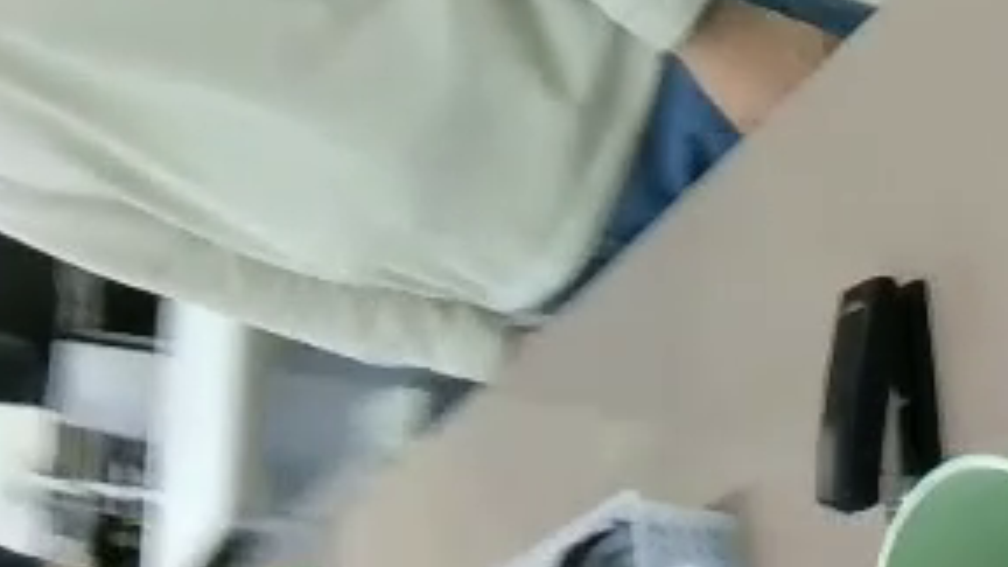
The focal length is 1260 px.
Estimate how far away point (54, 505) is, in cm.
439.7
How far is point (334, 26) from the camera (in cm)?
79.9
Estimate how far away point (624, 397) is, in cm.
85.0
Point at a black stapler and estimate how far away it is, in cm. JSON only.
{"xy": [883, 383], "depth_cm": 57.3}
